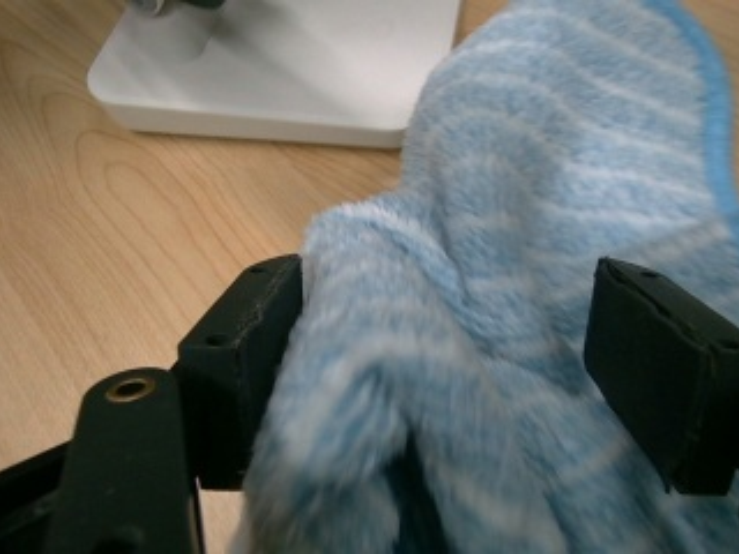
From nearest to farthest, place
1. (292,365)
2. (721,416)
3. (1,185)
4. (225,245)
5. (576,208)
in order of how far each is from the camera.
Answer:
(721,416), (292,365), (576,208), (225,245), (1,185)

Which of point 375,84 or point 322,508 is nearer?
point 322,508

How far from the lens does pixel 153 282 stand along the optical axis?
0.158 meters

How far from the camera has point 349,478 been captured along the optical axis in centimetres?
7.4

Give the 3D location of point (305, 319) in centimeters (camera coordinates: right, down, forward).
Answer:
(-1.1, 0.8, 9.3)

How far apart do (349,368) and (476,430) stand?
23mm

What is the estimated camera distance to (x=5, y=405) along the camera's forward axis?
0.485ft

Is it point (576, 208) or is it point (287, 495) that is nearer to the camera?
point (287, 495)

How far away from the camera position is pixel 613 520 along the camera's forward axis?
0.265 ft

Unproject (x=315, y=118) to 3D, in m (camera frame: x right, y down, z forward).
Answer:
(-0.017, -0.052, 0.166)

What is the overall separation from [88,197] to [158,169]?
25 millimetres

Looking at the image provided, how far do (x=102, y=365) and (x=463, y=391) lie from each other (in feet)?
0.369

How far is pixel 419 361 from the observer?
0.083m

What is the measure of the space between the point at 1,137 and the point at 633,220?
0.721 feet

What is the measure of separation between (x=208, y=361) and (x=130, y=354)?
9.2 cm

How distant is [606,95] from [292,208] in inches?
3.87

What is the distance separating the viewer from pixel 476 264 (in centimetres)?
10.2

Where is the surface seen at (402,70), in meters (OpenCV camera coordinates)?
(0.012, -0.071, 0.172)

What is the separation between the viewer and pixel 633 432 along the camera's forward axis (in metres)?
0.077

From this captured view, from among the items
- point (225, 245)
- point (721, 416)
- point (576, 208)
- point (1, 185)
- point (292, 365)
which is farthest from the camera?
point (1, 185)

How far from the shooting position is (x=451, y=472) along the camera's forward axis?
3.03 inches

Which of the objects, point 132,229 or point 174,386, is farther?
point 132,229

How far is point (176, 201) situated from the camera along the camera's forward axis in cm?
17.0
